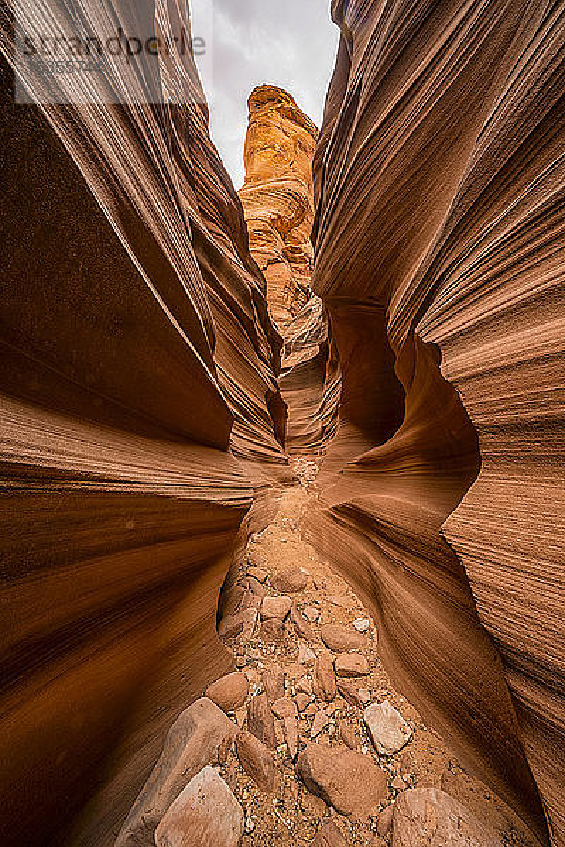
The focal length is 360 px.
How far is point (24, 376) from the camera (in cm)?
86.8
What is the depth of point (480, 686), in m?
0.92
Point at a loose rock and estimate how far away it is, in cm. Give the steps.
Position in the image: (343, 779)
Edge pixels: (300, 755), (383, 801)
Size in the image = sqrt((383 - 300)**2 + (801 - 755)**2) = 95 px
True size ~ 24.0 cm
Depth = focal length * true size / size in the image = 360 * 24.0 / 95 = 90.9 cm
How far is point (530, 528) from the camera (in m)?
0.84
